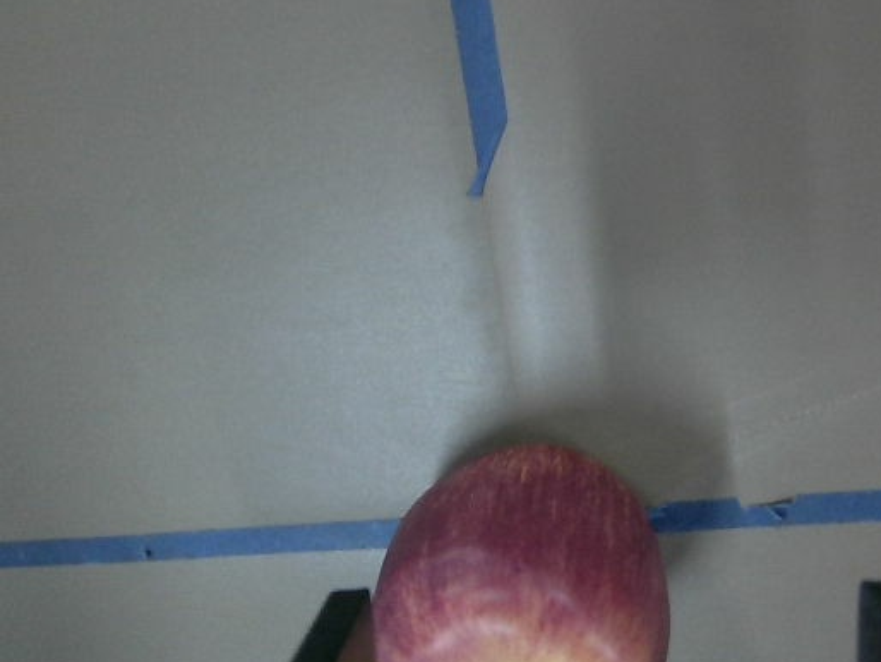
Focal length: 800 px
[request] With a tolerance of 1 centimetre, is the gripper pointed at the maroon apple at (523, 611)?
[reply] No.
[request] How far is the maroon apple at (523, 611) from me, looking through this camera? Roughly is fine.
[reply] About 17 centimetres.
